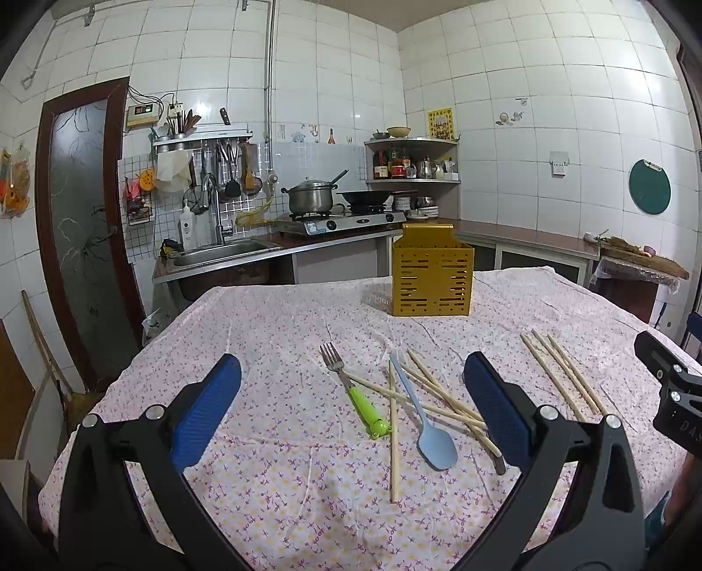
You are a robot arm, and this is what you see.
From the lens, pixel (138,164) is about 105.2 cm away.
The range offset of pixel (391,189) beyond pixel (459,465) is 197.4 cm.
Checking pixel (169,356) against pixel (374,446), the farther from the camera turns out to be pixel (169,356).
Relative to the camera, pixel (439,127) sits at a depth of 196.2 cm.
